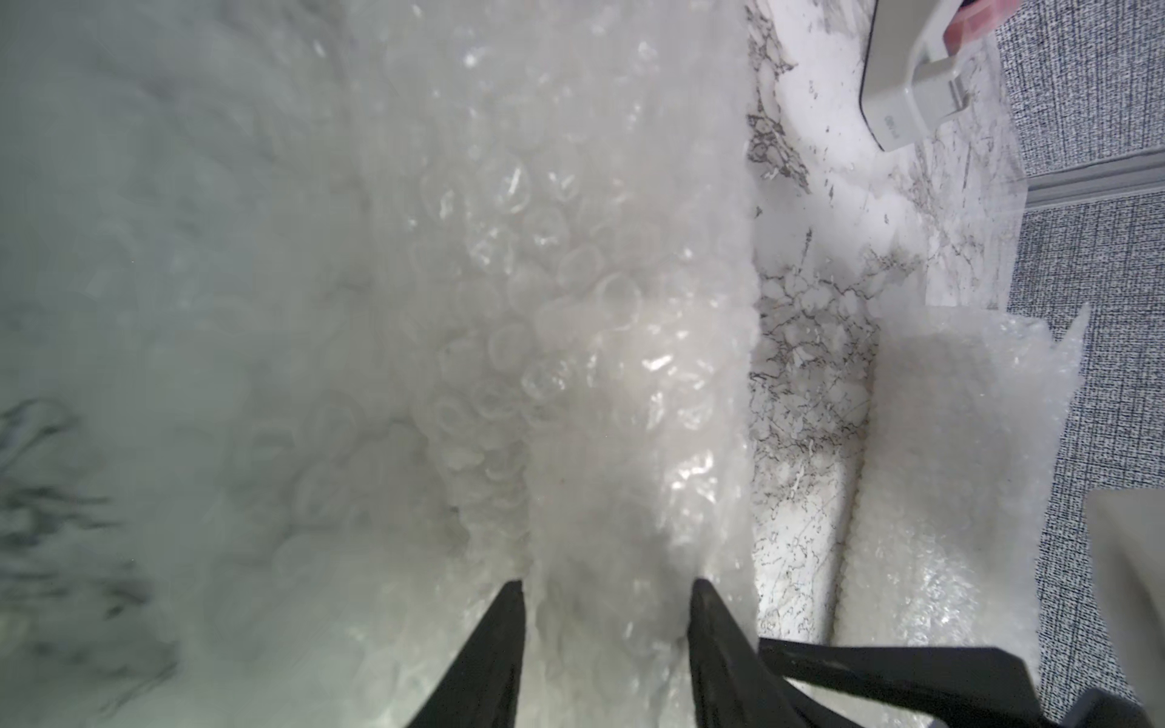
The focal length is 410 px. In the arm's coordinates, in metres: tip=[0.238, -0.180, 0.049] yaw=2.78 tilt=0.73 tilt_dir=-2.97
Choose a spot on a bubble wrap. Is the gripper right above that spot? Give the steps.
Bubble wrap: pixel (977, 380)
Going straight down, the gripper lands at: (591, 599)
Gap right in the image ≈ 0.267 m
Gap up in the image ≈ 0.026 m
Image right, in the arm's axes = (cos(yaw), sin(yaw)) = (cos(2.78), sin(2.78)) = (-0.935, 0.354)
Image up, in the arm's axes = (-sin(yaw), cos(yaw)) = (-0.354, -0.935)
Move = gap right × image right + gap up × image up = 0.267 × (-0.935, 0.354) + 0.026 × (-0.354, -0.935) = (-0.259, 0.070) m
Target = tip + move = (0.238, -0.180) + (-0.259, 0.070) = (-0.021, -0.110) m
Distance to move = √((-0.259)² + 0.070²) = 0.268 m
Lined up (within 0.02 m)? 0.268 ≥ 0.02, so no
